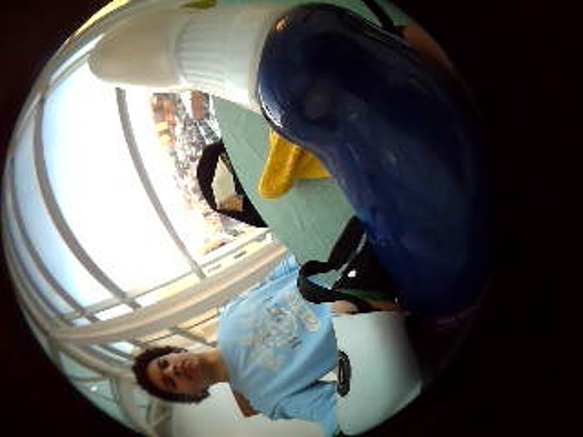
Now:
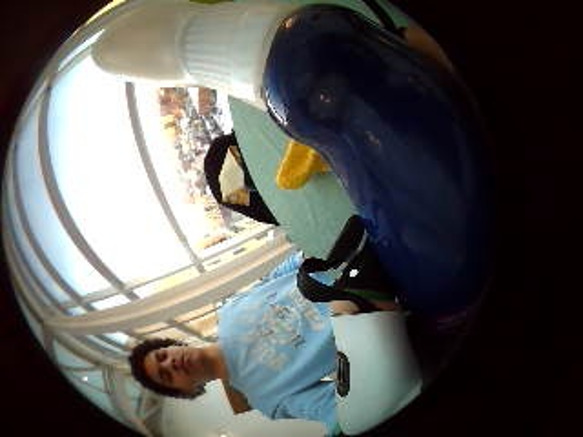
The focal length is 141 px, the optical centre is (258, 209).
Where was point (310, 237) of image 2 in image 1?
[298, 242]
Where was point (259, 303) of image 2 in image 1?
[256, 306]
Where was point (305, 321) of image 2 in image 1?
[300, 323]
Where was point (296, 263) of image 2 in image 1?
[290, 266]
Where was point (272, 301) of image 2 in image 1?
[268, 304]
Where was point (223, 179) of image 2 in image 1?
[215, 186]
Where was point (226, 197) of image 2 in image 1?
[220, 204]
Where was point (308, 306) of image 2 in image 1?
[303, 308]
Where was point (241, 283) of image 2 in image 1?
[242, 287]
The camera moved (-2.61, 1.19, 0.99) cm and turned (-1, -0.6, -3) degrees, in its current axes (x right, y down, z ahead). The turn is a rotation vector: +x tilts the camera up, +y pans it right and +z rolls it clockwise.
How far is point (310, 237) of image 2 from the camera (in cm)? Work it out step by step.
In image 1: (298, 242)
Lens distortion: small
Without the rotation = (298, 242) rotated by (1, 0.6, 3) degrees = (298, 242)
Shift in x = 298 - 310 = -12 px
Pixels from centre = 298 - 258 = 40 px
Depth = (focal length * move right - pixels from centre * move ahead) / shift = (141 * (-2.61) - 40 * 0.99) / (-12) = (-368.01 - 39.6) / (-12) = -407.61 / (-12) = 34.0 cm
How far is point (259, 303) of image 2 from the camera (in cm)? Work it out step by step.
In image 1: (256, 306)
Lens distortion: too large to triangulate
Depth: about 41.0 cm
